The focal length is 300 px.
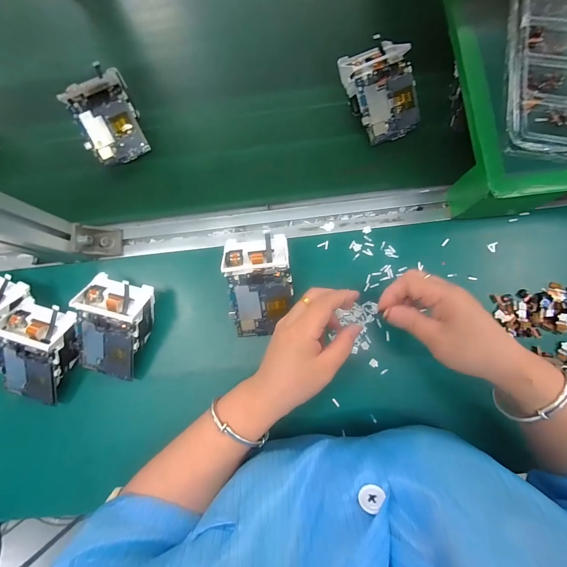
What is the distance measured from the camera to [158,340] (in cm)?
39.2

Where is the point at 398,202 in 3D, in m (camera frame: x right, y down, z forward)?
(0.151, -0.106, 0.394)

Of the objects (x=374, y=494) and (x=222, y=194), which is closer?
(x=374, y=494)

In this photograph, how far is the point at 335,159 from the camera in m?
0.426

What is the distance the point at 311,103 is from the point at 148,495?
0.505m

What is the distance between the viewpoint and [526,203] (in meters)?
0.359

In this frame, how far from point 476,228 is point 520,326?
12.7cm

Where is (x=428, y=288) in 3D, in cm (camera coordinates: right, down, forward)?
(13.0, 0.4, 27.1)

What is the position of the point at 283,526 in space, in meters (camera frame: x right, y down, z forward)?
(0.000, 0.170, 0.213)

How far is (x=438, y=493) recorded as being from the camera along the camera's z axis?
21.3 cm

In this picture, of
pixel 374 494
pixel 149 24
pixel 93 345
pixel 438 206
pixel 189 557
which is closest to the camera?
pixel 189 557

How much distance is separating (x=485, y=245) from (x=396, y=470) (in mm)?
288

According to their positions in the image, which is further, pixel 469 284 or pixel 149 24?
pixel 149 24

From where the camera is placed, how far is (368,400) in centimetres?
36.1

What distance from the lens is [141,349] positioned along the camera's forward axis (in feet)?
1.250

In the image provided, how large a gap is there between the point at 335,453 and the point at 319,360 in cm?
8.1

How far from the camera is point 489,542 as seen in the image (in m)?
0.183

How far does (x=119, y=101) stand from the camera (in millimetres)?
378

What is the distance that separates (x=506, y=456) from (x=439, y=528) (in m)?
0.179

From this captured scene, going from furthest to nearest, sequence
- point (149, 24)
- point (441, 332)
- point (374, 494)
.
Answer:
point (149, 24)
point (441, 332)
point (374, 494)

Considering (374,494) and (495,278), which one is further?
(495,278)

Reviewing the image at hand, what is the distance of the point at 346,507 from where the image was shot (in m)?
0.214
